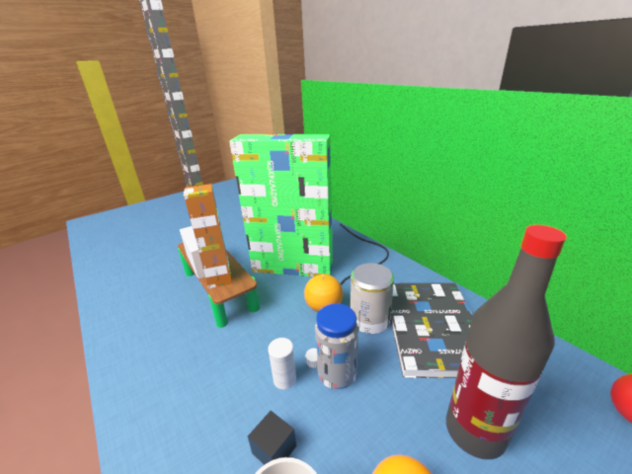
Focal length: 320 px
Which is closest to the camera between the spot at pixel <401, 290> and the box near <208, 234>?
the box near <208, 234>

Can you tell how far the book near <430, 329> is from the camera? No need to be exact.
56 cm

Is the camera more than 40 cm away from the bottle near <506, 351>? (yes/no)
no

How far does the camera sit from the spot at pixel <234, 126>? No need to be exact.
182 cm

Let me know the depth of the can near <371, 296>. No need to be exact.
54 cm

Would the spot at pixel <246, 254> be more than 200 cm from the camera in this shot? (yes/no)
no

